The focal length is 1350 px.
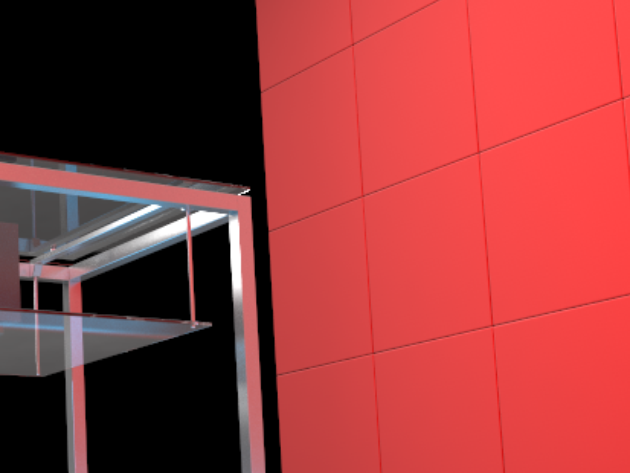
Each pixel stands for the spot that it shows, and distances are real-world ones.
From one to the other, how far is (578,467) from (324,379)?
3.50 feet

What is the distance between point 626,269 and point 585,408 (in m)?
0.37

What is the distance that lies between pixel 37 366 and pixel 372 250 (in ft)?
6.95

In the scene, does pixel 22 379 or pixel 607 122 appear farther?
pixel 22 379

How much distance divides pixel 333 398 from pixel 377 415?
214 mm

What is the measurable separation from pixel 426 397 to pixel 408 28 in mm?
1127

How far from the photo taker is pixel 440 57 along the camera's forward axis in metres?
4.11

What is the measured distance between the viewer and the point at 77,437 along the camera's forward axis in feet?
7.72

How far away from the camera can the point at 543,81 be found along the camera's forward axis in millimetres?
3783

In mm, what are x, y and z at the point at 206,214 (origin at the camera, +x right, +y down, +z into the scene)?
(-167, -34, 2089)

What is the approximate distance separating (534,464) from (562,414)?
163 millimetres

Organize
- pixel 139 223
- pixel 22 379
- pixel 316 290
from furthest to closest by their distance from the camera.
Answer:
pixel 316 290 → pixel 22 379 → pixel 139 223

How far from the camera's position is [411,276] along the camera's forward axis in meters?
4.11

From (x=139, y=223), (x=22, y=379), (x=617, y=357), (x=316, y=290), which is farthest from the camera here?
(x=316, y=290)

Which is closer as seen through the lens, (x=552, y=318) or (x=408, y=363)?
(x=552, y=318)

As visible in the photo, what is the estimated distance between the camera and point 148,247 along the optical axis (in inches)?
87.1

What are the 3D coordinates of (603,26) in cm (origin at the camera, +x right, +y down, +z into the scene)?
(74, -53, 364)

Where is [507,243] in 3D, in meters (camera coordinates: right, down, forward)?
(0.53, 0.02, 3.82)

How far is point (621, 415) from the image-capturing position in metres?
3.45

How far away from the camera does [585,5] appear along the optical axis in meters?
3.70

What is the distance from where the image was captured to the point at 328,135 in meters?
4.48

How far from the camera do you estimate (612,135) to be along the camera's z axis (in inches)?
141
